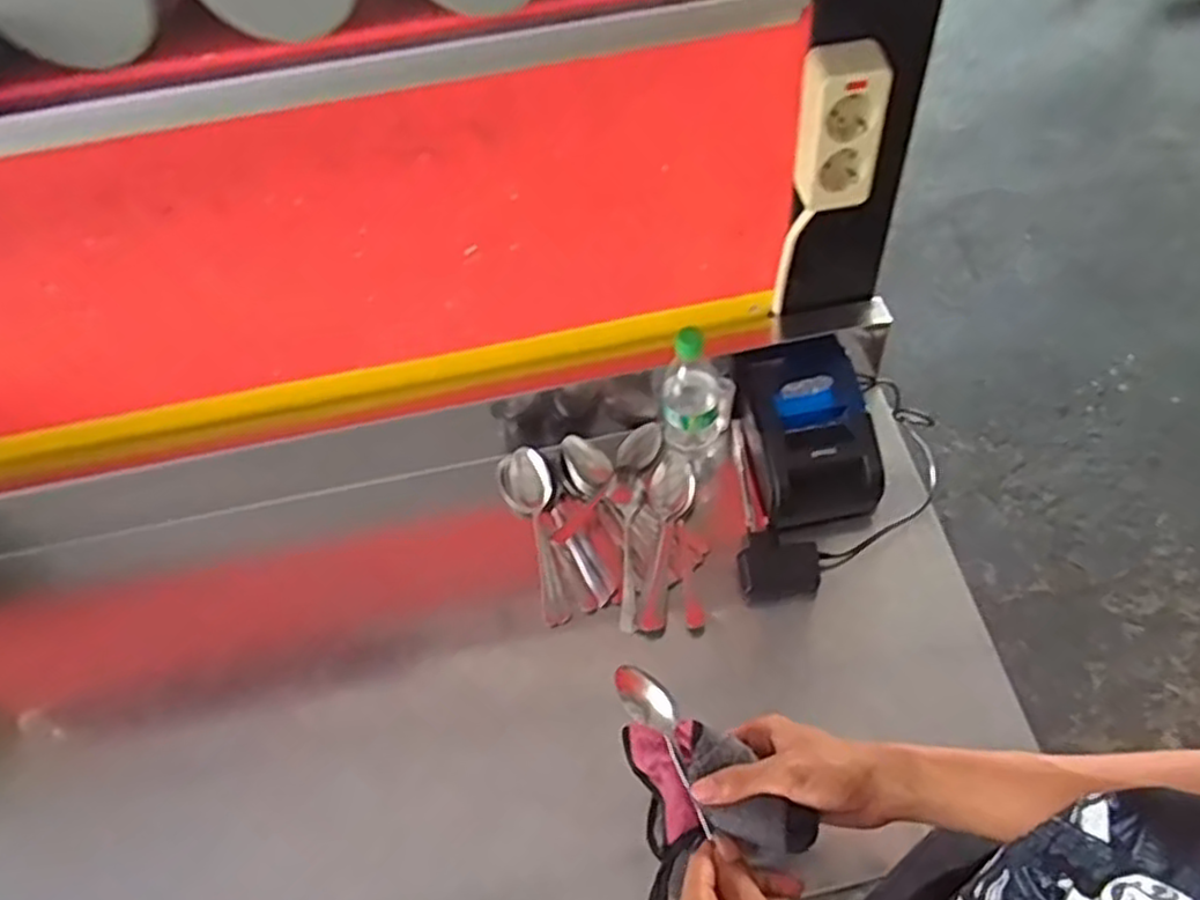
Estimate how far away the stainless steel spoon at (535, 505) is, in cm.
78.9
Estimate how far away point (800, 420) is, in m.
0.76
